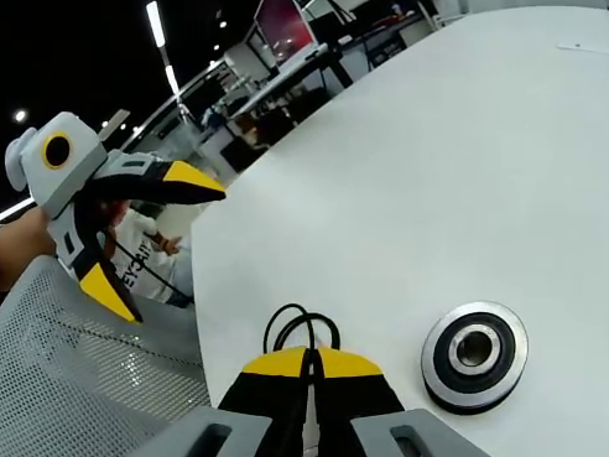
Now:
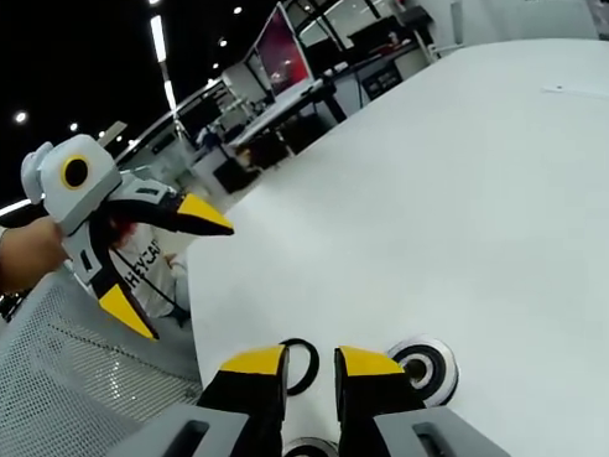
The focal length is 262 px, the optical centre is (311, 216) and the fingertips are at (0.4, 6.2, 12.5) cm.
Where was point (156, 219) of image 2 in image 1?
[143, 193]
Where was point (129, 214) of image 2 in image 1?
[117, 192]
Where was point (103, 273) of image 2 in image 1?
[86, 254]
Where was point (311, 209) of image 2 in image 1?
[319, 171]
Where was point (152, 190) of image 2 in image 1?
[139, 162]
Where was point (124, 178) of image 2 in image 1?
[110, 155]
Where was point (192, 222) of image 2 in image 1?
[180, 190]
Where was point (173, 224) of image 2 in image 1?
[162, 196]
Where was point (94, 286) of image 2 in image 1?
[76, 269]
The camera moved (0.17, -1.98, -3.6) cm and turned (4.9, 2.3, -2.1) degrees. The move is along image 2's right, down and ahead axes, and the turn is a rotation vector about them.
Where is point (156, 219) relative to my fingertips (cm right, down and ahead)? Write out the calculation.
Match in image 1: (143, 193)
Lens distortion: too large to triangulate
Estimated depth ≈ 19.4 cm
Right of the camera ≈ -13.1 cm
Down from the camera ≈ 0.3 cm
From the fingertips = (right, down, depth) − fingertips = (-13.1, 0.3, 19.4) − (0.4, 6.2, 12.5) = (-13.5, -5.9, 6.9) cm
Between the fingers? no
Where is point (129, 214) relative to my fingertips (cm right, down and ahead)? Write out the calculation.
Match in image 1: (117, 192)
Lens distortion: too large to triangulate
Estimated depth ≈ 19.7 cm
Right of the camera ≈ -16.6 cm
Down from the camera ≈ -0.2 cm
From the fingertips = (right, down, depth) − fingertips = (-16.6, -0.2, 19.7) − (0.4, 6.2, 12.5) = (-17.0, -6.4, 7.2) cm
Between the fingers? no
